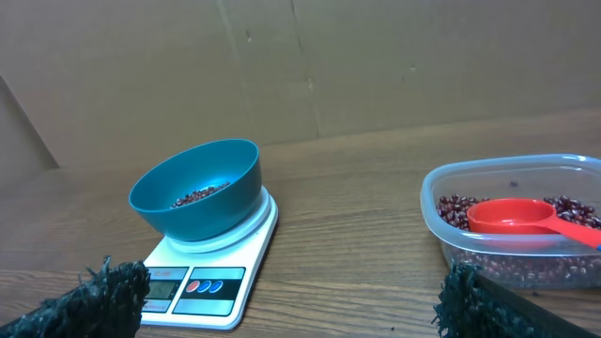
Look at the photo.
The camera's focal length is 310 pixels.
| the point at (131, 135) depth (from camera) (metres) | 0.77 |
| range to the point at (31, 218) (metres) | 0.64 |
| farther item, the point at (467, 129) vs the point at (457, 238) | point at (467, 129) |
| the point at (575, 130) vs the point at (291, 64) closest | point at (575, 130) |
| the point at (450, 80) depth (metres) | 0.53 |
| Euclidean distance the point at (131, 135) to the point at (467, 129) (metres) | 0.76 |
